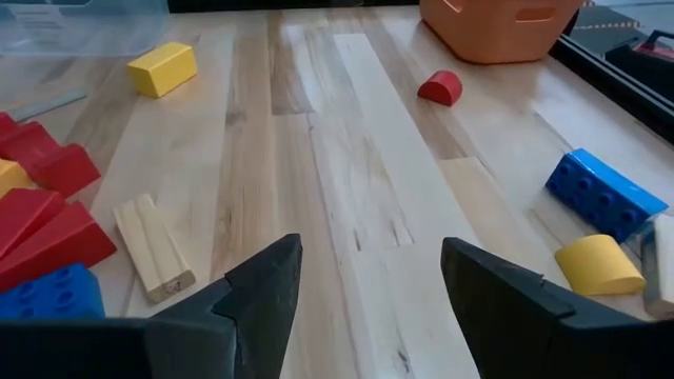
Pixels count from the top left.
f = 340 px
need width of the yellow block near <163, 67>
Roughly 0.042 meters.
How long would the yellow block near <163, 67> be if I held it up to a ruler?
Roughly 0.068 meters.
How far off is the blue block near <606, 195> from whoever took this picture?
Roughly 0.226 meters.
Which lies at a shorter distance from the camera: the tan block near <154, 247> or the yellow block near <163, 67>?
The tan block.
